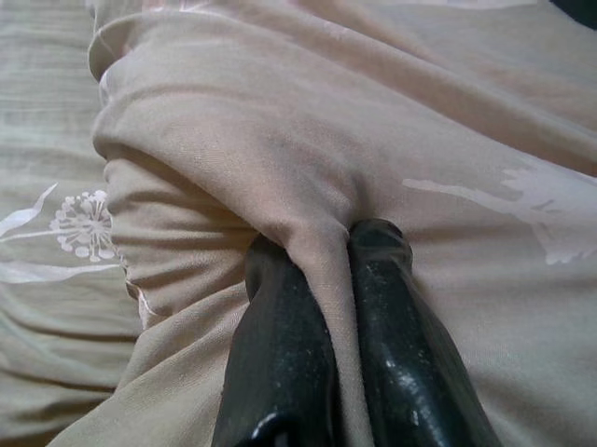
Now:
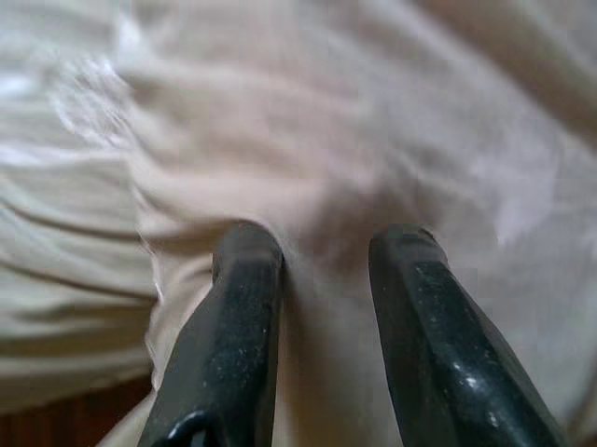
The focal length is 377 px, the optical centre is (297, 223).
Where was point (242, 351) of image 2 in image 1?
on the gripper
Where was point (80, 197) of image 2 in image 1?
[73, 307]
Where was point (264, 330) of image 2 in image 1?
on the gripper
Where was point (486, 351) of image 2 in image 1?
on the gripper
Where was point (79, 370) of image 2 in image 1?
out of view
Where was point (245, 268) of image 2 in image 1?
on the gripper
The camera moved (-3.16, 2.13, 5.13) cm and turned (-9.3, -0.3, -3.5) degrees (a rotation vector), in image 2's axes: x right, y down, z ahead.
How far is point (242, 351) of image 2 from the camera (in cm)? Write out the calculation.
Same point in image 1: it moves with the camera, so can't triangulate
Depth by eye ≈ 5.7 cm
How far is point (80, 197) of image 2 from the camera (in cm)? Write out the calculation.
Same point in image 1: (73, 307)
Lens distortion: small
Corrected for the turn = (73, 307) rotated by (9.3, 0.3, 3.5) degrees = (77, 231)
Shift in y = 231 − 197 = 34 px
Pixels from centre = 231 − 223 = 8 px
Depth = (focal length × move down − pixels from centre × move ahead) / shift = (377 × 2.13 − 8 × 5.13) / 34 = (803.01 − 41.04) / 34 = 761.97 / 34 = 22.4 cm
